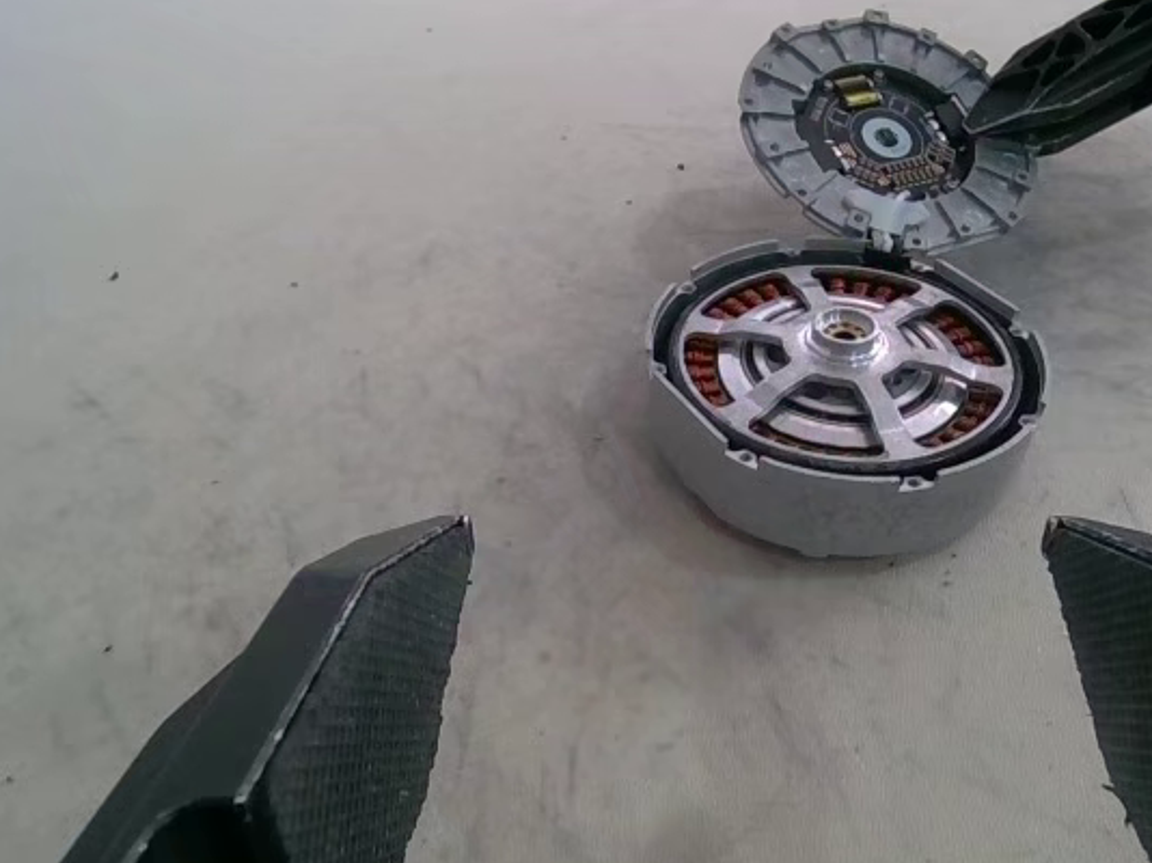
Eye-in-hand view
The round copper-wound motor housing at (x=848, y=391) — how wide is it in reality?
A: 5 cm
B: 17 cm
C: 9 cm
C
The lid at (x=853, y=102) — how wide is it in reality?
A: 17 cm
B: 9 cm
B
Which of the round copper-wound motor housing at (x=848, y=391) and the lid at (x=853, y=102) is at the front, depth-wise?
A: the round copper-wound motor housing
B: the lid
A
